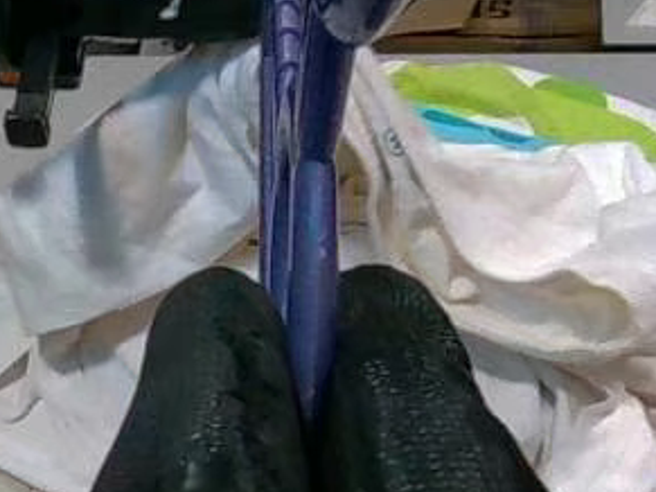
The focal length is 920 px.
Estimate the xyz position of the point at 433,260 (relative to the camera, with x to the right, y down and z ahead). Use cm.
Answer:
(3.6, 0.6, 32.4)

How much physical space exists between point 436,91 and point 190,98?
0.706 feet

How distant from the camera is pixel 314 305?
0.263ft

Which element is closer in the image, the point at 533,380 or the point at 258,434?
the point at 258,434

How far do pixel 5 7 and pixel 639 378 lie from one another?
0.737ft

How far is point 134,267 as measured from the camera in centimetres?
33.3

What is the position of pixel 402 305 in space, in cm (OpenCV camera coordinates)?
(0.6, 0.5, 8.3)

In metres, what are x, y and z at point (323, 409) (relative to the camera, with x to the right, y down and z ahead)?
(-0.001, 0.013, 0.076)

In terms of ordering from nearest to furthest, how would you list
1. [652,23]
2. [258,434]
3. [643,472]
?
1. [258,434]
2. [643,472]
3. [652,23]

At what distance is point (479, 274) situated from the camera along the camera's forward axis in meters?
0.32

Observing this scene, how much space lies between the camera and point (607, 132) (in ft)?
1.61

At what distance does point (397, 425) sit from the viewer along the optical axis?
0.07 meters

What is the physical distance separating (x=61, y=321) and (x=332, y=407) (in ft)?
0.90

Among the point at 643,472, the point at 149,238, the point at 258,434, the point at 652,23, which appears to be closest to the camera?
the point at 258,434

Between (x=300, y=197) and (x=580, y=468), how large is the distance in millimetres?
225

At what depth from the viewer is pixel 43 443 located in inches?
12.71

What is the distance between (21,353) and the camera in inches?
13.28

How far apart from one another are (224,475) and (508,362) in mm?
252

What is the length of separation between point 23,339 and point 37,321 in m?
0.01

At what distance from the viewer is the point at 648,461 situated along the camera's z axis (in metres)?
0.28

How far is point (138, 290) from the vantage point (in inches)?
12.95

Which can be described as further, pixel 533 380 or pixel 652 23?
pixel 652 23

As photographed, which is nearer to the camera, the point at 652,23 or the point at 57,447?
the point at 57,447
